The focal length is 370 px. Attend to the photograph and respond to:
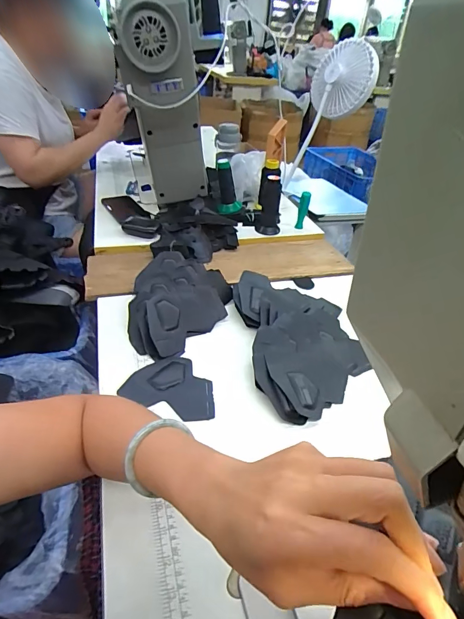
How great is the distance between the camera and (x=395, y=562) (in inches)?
5.89

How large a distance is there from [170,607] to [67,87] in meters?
1.55

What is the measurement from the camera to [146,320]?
57.6cm

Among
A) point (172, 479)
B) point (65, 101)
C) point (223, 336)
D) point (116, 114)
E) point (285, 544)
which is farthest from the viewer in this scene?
point (65, 101)

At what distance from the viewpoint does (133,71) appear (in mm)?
714

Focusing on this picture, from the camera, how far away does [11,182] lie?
1.13 metres

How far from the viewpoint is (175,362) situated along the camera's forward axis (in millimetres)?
532

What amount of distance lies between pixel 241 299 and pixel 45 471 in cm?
38.7

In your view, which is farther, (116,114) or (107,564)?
(116,114)

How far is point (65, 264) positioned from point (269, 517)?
3.575 ft

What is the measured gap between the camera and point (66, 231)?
1232mm

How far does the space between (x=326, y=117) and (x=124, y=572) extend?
1.17m

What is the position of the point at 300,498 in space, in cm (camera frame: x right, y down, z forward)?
(3.1, 8.6, 16.9)

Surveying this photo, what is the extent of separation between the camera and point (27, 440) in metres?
0.30

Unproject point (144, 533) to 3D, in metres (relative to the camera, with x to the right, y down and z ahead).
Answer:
(-0.084, 0.215, 0.355)

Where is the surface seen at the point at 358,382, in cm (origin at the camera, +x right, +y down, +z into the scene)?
(19.0, 10.9, 55.2)

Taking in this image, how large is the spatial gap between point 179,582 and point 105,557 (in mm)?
71

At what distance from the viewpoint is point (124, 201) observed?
0.98 m

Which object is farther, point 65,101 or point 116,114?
point 65,101

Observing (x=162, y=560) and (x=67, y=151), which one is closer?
(x=162, y=560)

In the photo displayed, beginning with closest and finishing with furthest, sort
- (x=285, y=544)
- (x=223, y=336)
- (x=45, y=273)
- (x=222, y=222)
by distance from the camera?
(x=285, y=544) → (x=223, y=336) → (x=45, y=273) → (x=222, y=222)

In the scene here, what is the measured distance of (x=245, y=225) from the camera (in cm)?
92.8
